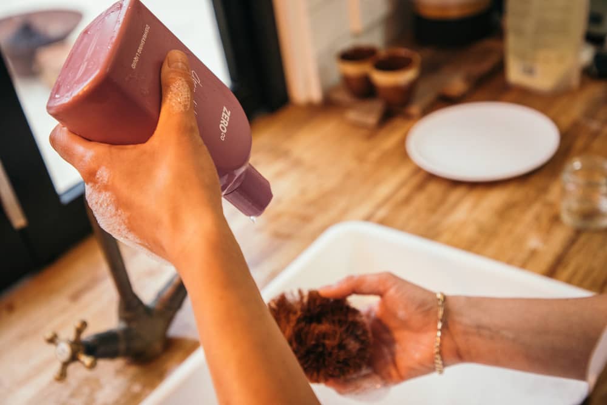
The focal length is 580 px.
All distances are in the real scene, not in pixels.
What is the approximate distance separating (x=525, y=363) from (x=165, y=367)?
45 centimetres

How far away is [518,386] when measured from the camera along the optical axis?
0.68 metres

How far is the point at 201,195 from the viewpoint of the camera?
396 mm

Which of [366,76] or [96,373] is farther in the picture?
[366,76]

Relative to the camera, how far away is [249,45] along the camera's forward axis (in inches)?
49.3

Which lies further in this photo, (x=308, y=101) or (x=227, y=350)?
(x=308, y=101)

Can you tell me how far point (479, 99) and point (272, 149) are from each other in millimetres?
462

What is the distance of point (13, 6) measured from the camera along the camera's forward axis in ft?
2.90

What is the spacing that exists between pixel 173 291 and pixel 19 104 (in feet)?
1.24

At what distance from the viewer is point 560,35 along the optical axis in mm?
1142

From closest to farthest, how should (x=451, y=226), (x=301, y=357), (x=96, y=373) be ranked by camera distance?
(x=301, y=357)
(x=96, y=373)
(x=451, y=226)

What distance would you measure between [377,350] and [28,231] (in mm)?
591

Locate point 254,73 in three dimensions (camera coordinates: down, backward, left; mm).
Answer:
(-286, -1279, 110)

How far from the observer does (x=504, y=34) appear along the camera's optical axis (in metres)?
1.44

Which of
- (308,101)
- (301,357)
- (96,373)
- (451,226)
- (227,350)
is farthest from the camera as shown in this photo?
(308,101)

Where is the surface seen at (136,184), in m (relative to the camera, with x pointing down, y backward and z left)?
(-0.01, -0.41, 0.12)

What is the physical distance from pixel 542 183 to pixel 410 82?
0.34m

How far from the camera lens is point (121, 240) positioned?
1.55ft

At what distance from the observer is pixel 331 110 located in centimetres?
130

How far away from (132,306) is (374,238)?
351 mm

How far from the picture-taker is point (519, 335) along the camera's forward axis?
2.06 feet

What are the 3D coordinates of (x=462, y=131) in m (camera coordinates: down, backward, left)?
(-0.14, -1.12, -0.31)

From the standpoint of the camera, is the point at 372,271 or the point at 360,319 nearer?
the point at 360,319
